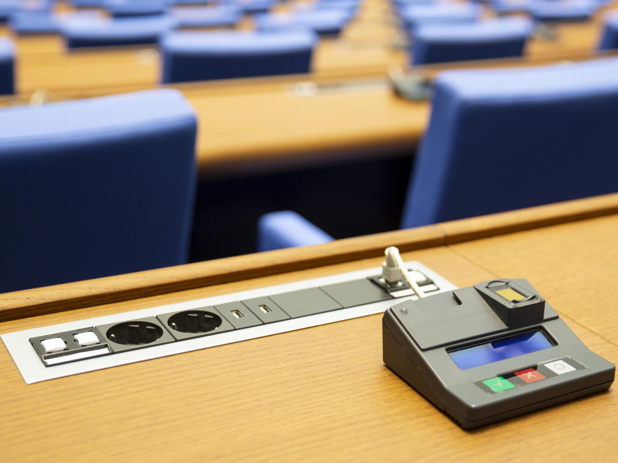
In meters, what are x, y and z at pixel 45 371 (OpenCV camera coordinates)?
(-0.17, 0.09, 0.49)

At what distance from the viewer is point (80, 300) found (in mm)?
570

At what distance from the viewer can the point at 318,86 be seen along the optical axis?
1.60 m

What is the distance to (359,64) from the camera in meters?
2.49

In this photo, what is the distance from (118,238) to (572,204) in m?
0.48

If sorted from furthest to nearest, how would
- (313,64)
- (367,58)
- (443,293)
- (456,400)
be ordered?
(367,58)
(313,64)
(443,293)
(456,400)

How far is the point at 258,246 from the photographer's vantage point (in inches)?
48.6

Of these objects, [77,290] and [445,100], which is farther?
[445,100]

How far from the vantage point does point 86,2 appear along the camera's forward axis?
5.94 meters

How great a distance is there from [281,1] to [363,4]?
3.00ft

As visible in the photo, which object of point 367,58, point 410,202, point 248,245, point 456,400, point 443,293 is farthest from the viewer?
point 367,58

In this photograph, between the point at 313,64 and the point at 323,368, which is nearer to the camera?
the point at 323,368

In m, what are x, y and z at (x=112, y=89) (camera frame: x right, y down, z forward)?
(-0.41, -0.30, 1.61)

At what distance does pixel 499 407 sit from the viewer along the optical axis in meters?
0.43

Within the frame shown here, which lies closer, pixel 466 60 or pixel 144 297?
pixel 144 297

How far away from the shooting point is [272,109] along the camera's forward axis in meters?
1.40

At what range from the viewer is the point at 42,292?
1.88 feet

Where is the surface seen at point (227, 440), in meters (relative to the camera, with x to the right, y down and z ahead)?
(-0.05, 0.12, 0.43)

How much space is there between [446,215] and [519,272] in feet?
1.20

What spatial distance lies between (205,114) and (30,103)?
0.31m

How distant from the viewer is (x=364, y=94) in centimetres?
154

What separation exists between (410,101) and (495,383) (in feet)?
3.50

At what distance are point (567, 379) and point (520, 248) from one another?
9.5 inches
